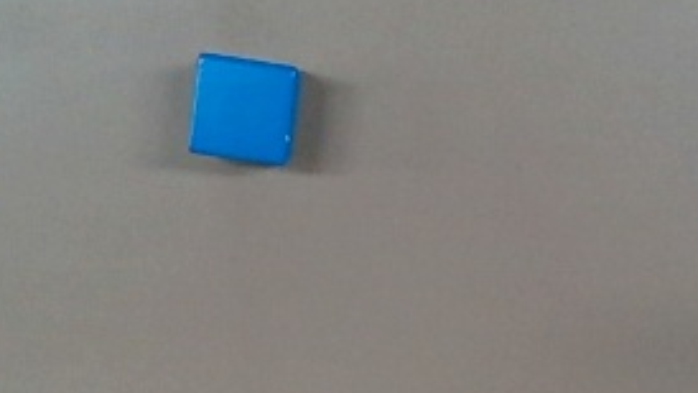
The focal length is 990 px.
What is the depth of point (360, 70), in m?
0.537
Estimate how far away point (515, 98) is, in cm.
54.1
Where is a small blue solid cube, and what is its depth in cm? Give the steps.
Location: (245, 108)
Endpoints: (194, 103), (293, 117)
Apparent size = √((293 - 194)² + (117 - 103)²) = 100 px
Real size ≈ 5.0 cm
Distance from the camera = focal length × real size / apparent size = 990 × 5.0 / 100 = 49.5 cm
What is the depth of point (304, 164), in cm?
54.9
